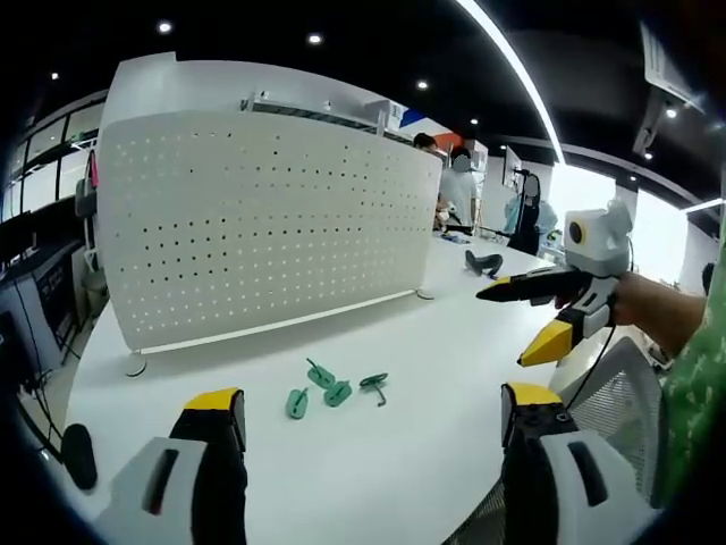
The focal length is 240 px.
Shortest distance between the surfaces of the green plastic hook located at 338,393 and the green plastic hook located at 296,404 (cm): 2.4
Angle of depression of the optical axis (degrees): 20
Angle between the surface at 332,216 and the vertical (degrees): 0
